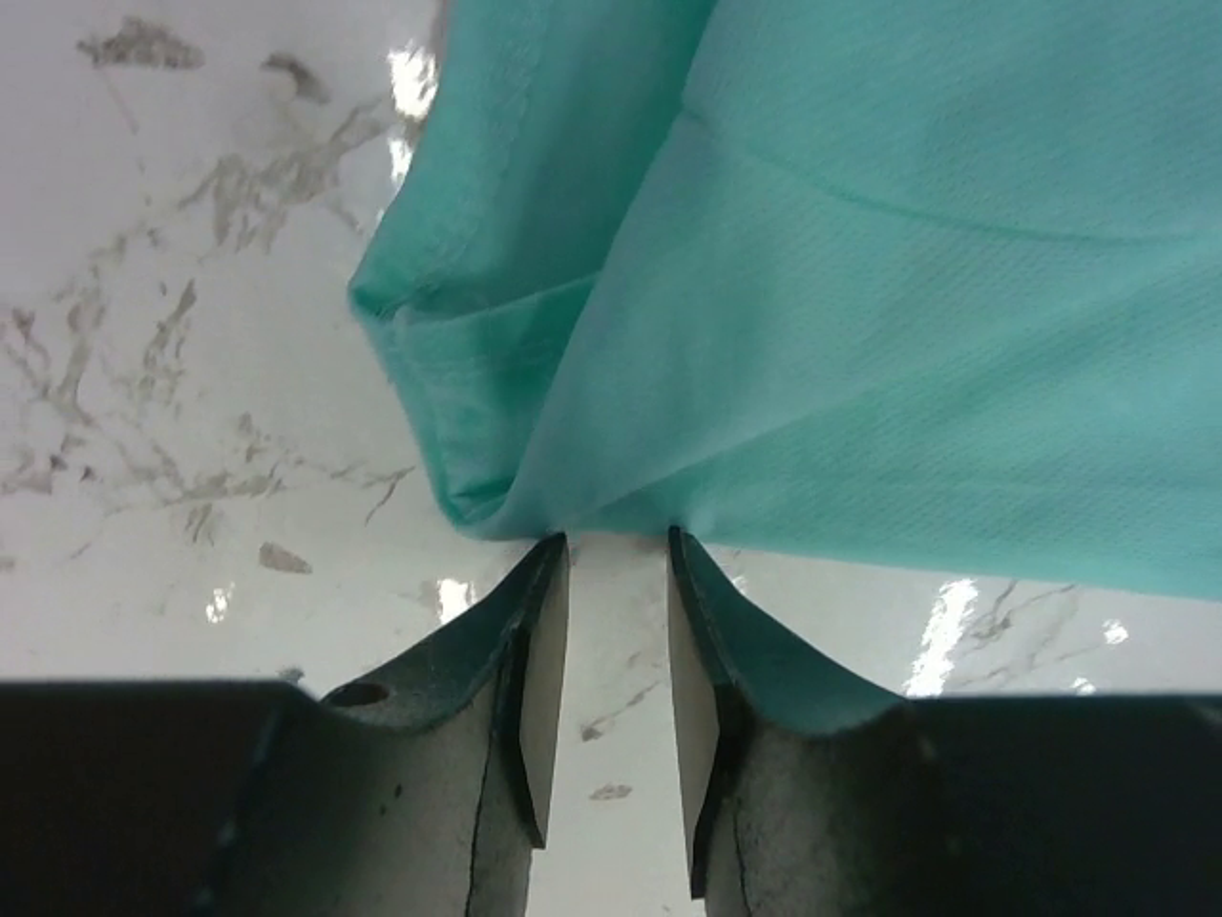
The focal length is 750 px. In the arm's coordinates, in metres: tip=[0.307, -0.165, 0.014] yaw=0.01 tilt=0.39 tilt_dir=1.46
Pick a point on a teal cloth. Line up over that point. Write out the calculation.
Teal cloth: at (833, 277)
Going straight down, the gripper lands at: (612, 543)
Gap right in the image ≈ 0.036 m
Gap up in the image ≈ 0.057 m
Image right, in the arm's axes = (cos(yaw), sin(yaw)) = (cos(0.01), sin(0.01)) = (1.000, 0.010)
Image up, in the arm's axes = (-sin(yaw), cos(yaw)) = (-0.010, 1.000)
Move = gap right × image right + gap up × image up = 0.036 × (1.000, 0.010) + 0.057 × (-0.010, 1.000) = (0.035, 0.057) m
Target = tip + move = (0.307, -0.165) + (0.035, 0.057) = (0.342, -0.108) m
Length of the move = √(0.035² + 0.057²) = 0.067 m
Lined up before the move (within 0.02 m)? 0.067 ≥ 0.02, so no
